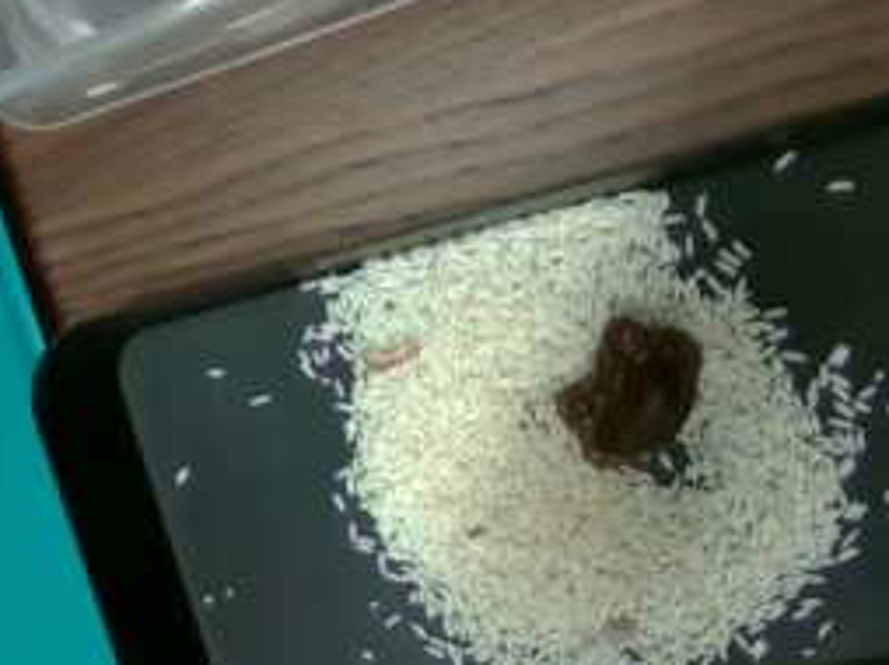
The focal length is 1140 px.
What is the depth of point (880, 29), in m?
0.296
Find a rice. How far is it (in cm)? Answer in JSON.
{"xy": [649, 572], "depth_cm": 33.3}
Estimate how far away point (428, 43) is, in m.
0.323
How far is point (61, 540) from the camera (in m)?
0.378
